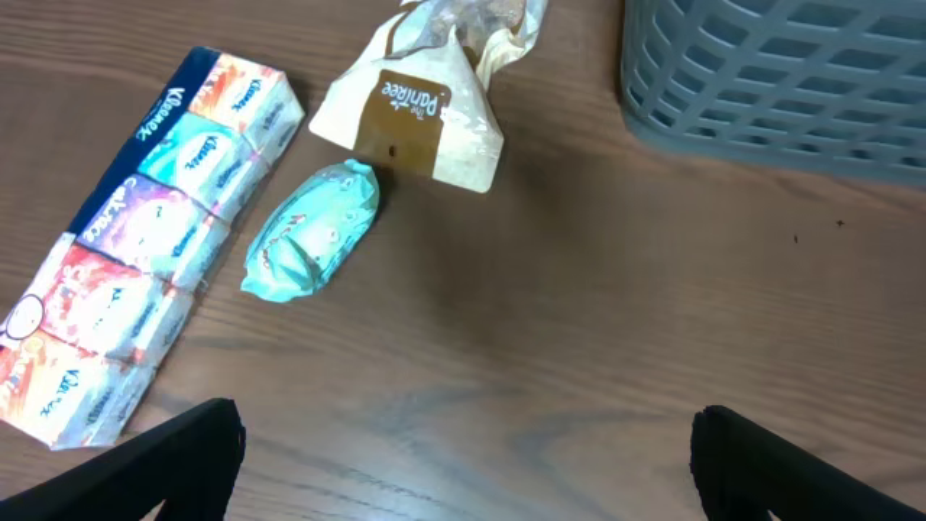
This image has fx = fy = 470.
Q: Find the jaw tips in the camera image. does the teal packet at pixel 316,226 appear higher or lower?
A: Higher.
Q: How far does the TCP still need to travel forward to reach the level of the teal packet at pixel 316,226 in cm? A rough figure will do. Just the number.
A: 22
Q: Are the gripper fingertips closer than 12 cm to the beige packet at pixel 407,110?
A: No.
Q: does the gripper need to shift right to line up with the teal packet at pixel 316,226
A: No.
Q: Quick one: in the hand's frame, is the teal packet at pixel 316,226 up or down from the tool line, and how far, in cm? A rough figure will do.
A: down by 4
